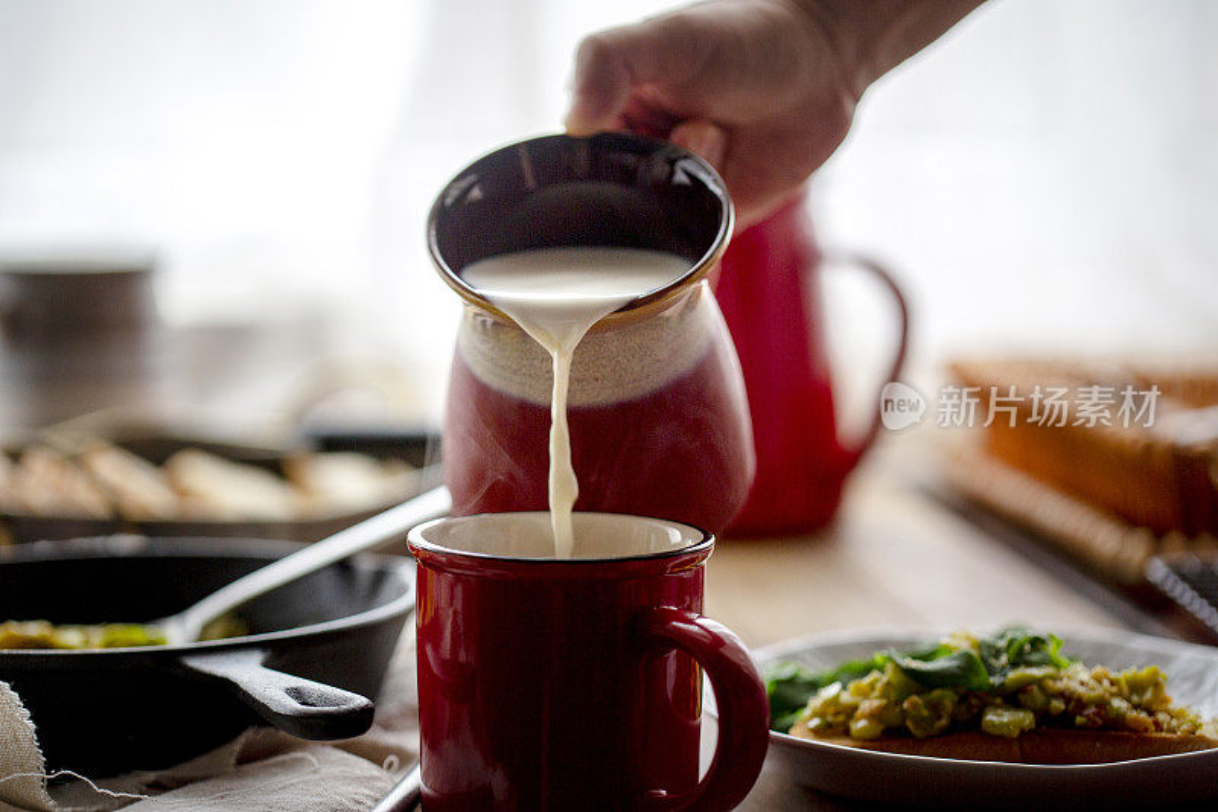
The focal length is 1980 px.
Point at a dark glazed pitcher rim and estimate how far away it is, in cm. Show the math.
Position in the image: (583, 172)
Edge pixels: (431, 209), (730, 203)
Size in pixels = √((730 − 431)² + (209 − 203)²) = 299 px
Actual size ≈ 9.1 cm
Depth = focal length × actual size / size in pixels = 1980 × 9.1 / 299 = 60.3 cm
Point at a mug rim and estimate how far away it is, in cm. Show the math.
Position in the image: (553, 562)
Edge pixels: (407, 544), (711, 544)
Size in pixels = 711 − 407 = 304 px
Actual size ≈ 7.9 cm
Depth = focal length × actual size / size in pixels = 1980 × 7.9 / 304 = 51.5 cm
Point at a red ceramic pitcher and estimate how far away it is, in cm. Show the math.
Position in the image: (792, 372)
Edge pixels: (780, 210), (801, 530)
Size in pixels = √((801 − 780)² + (530 − 210)²) = 321 px
Actual size ≈ 16.6 cm
Depth = focal length × actual size / size in pixels = 1980 × 16.6 / 321 = 102.4 cm
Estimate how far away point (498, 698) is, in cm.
50.0
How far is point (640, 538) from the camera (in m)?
0.544
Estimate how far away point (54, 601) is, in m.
0.695
